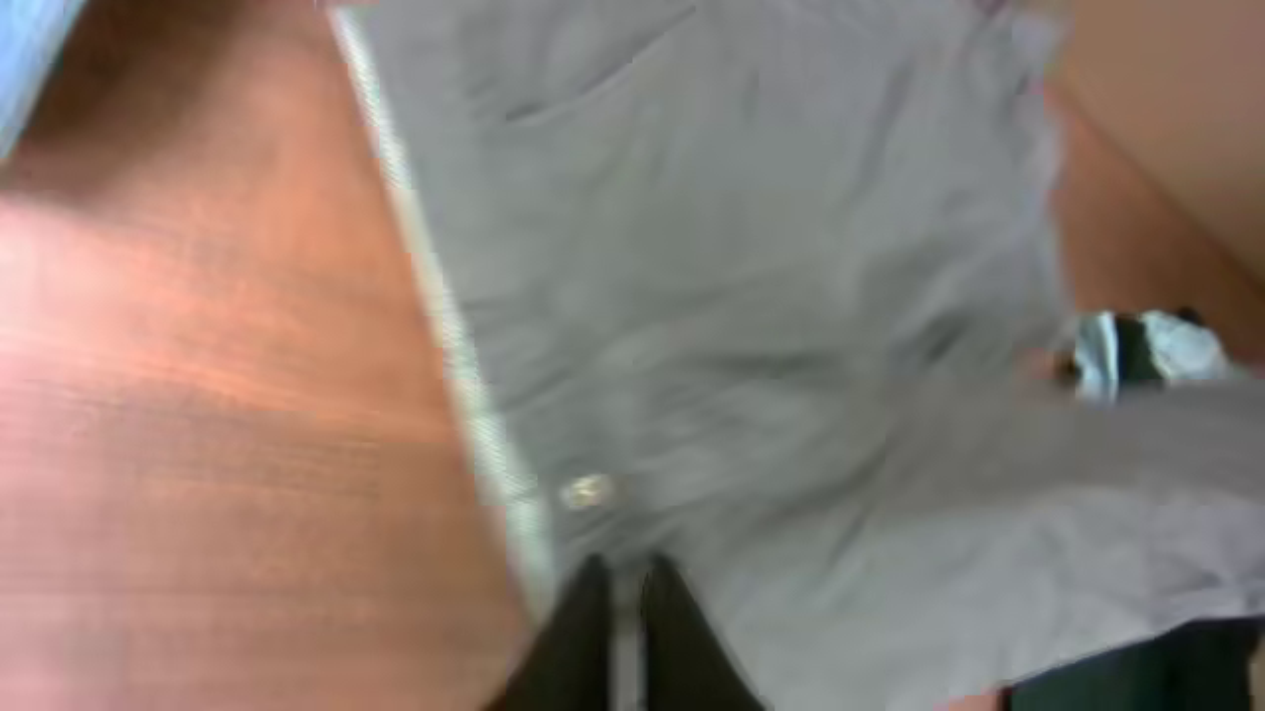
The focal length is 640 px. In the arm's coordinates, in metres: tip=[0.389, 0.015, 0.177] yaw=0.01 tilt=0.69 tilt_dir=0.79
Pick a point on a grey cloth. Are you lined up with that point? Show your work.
Grey cloth: pixel (732, 237)
Going straight down, the gripper lands at: (392, 439)
Error right in the picture ≈ 0.171 m
Error up in the picture ≈ 0.100 m
Picture right, in the arm's axes = (cos(yaw), sin(yaw)) = (cos(0.01), sin(0.01)) = (1.000, 0.010)
Picture up, in the arm's axes = (-sin(yaw), cos(yaw)) = (-0.010, 1.000)
Move = error right · picture right + error up · picture up = 0.171 · (1.000, 0.010) + 0.100 · (-0.010, 1.000) = (0.170, 0.102) m
Goal = tip + move = (0.389, 0.015) + (0.170, 0.102) = (0.559, 0.117) m
Distance to move = √(0.170² + 0.102²) = 0.198 m
Lined up (within 0.02 m)? 0.198 ≥ 0.02, so no
